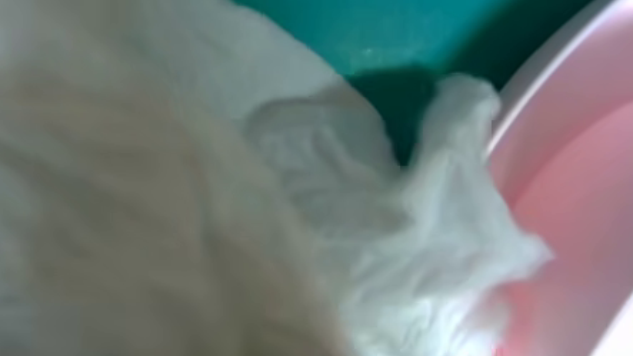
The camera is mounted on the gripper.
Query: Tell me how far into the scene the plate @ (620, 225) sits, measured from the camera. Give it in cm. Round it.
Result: About 9 cm
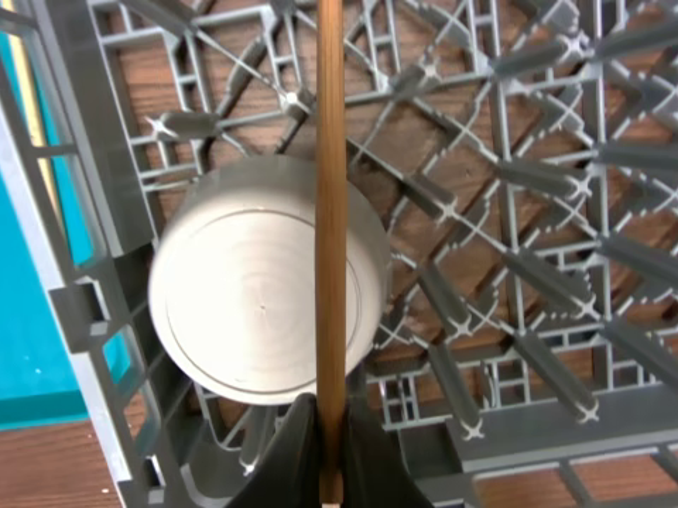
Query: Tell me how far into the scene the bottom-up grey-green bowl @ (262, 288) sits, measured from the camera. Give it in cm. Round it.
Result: About 19 cm
